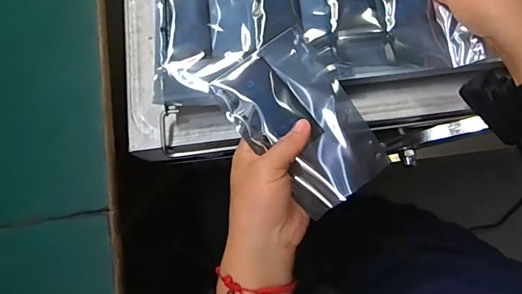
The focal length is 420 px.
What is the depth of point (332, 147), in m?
0.353
